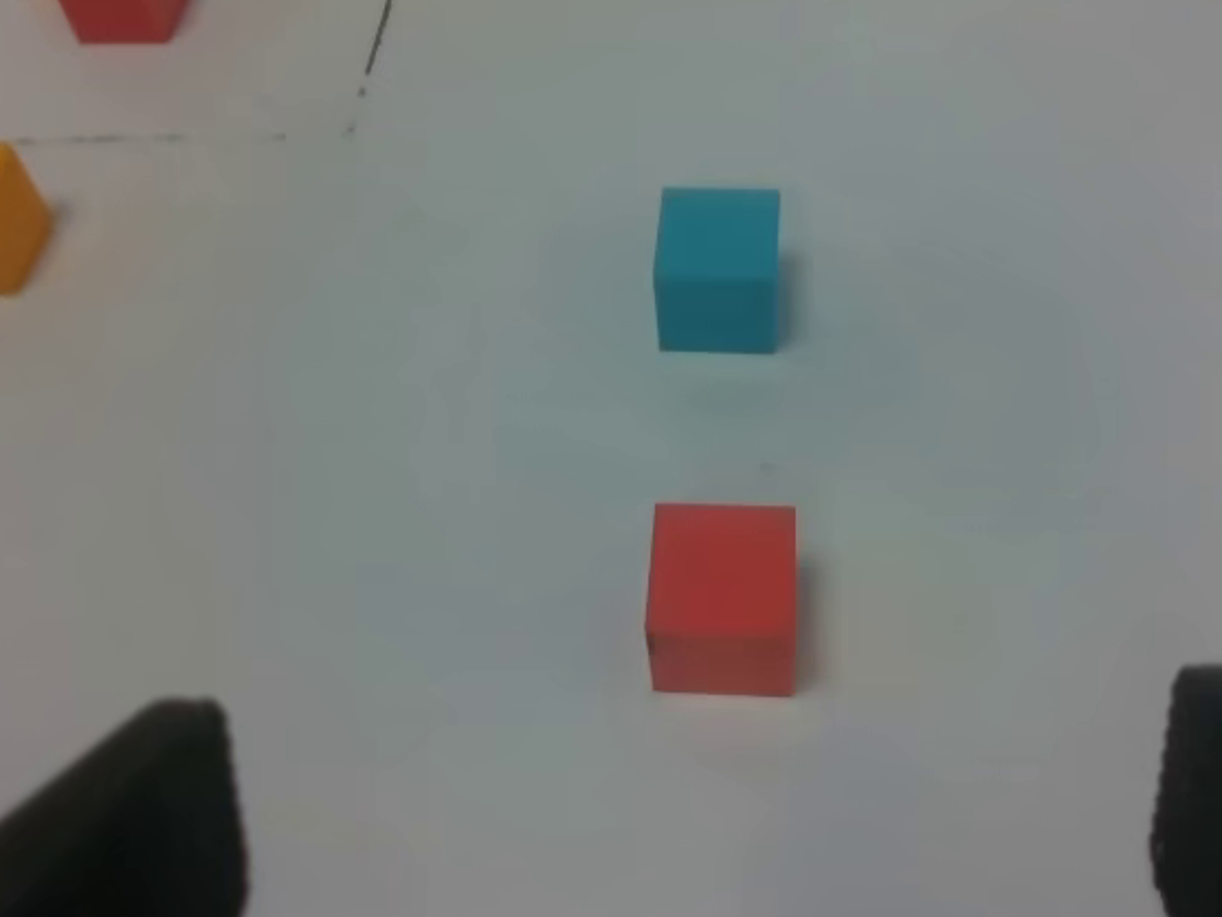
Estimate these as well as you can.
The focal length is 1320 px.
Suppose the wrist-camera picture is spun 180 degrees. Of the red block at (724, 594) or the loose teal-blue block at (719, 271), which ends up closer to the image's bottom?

the loose teal-blue block

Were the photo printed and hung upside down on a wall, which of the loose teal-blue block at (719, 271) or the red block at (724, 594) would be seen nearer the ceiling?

the red block

